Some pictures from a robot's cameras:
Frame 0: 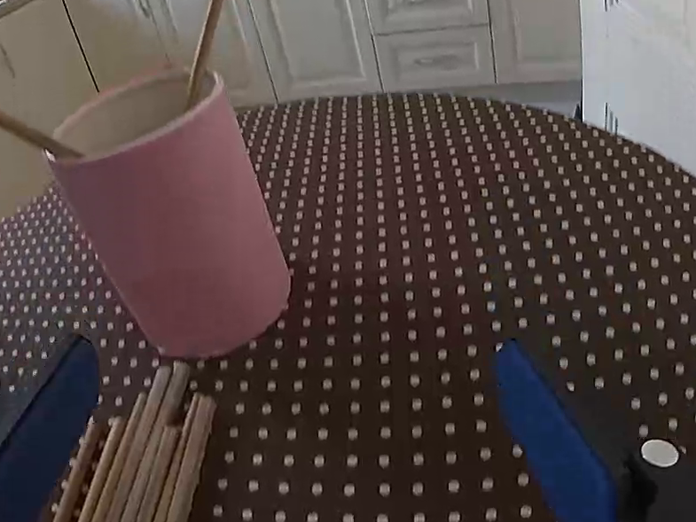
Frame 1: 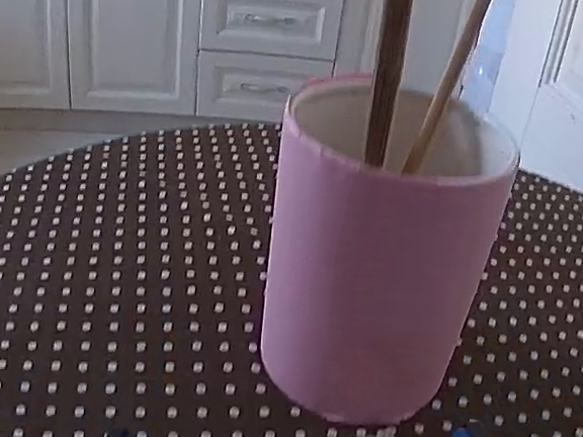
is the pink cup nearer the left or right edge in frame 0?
Left
